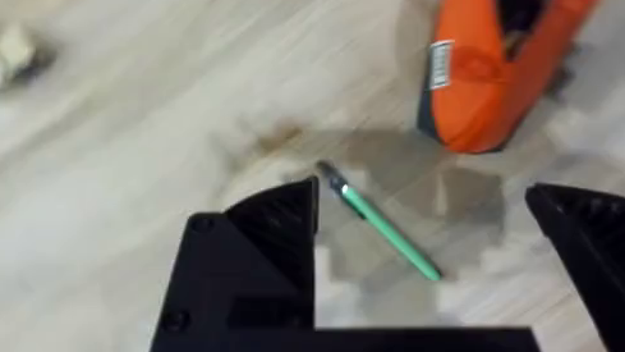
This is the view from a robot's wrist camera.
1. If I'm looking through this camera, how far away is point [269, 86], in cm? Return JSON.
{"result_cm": 42.2}
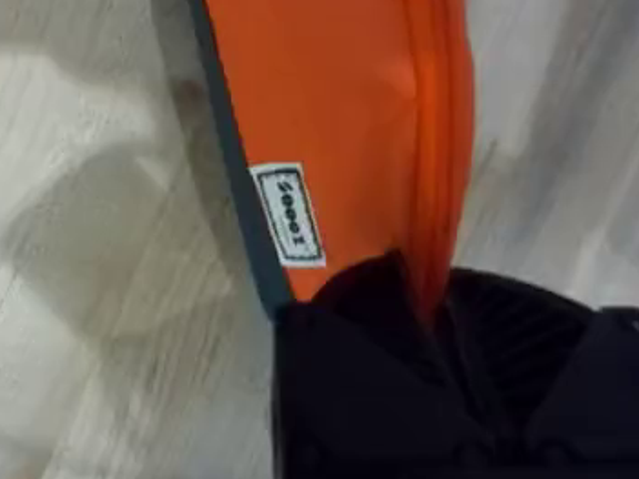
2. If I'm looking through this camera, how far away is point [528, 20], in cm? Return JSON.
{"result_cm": 29.7}
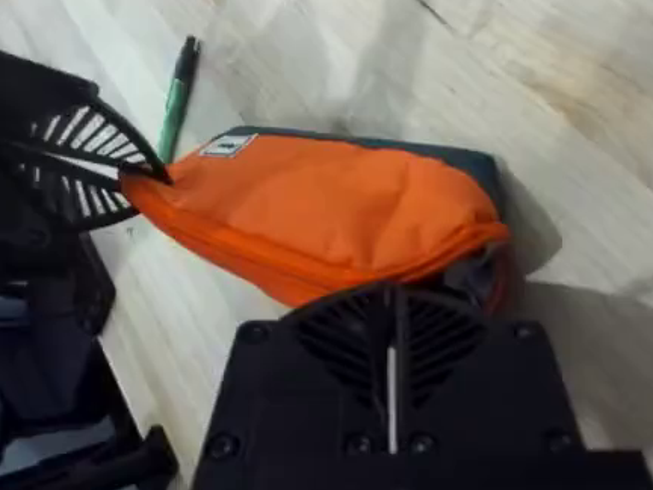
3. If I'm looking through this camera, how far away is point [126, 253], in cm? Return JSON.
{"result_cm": 54.0}
